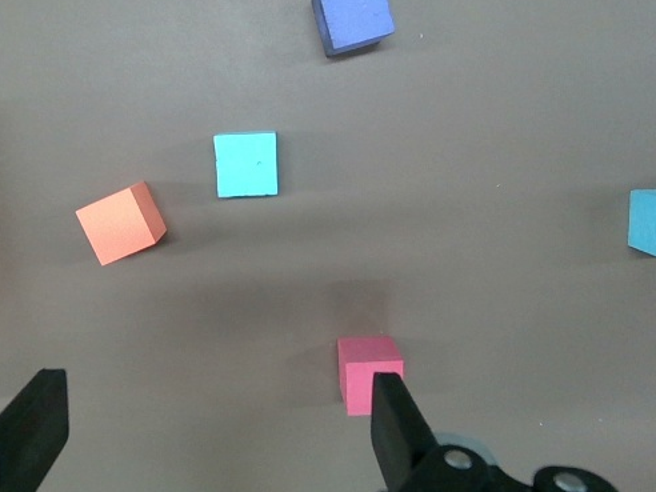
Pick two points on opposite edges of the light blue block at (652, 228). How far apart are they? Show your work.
Real span ≈ 6.7 cm
Opposite edges: (652, 190), (652, 255)
Span in the image = 255 - 190 = 65 px
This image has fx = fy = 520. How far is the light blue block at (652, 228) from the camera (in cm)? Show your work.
Distance from the camera = focal length × real span / span in the image = 520 × 6.7 / 65 = 53.6 cm
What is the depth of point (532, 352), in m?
0.58
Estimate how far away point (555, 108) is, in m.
0.54
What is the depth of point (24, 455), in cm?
12.2
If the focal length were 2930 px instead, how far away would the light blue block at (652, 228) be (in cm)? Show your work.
Distance from the camera = focal length × real span / span in the image = 2930 × 6.7 / 65 = 302.0 cm
